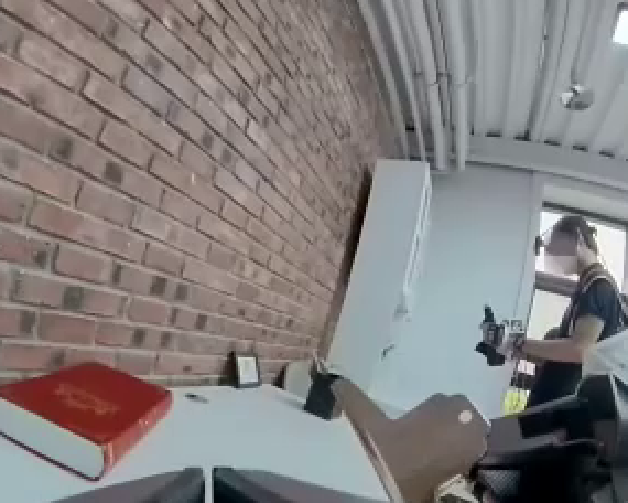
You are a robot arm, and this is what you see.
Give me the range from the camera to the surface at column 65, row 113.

About 0.415 m.

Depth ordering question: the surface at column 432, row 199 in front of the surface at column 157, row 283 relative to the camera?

No.

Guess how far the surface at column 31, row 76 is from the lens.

About 0.356 m.

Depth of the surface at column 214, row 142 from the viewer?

About 0.754 m.

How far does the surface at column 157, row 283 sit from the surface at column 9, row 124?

About 0.411 m.

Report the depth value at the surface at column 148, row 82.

About 0.560 m.

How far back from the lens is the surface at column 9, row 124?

About 0.336 m.

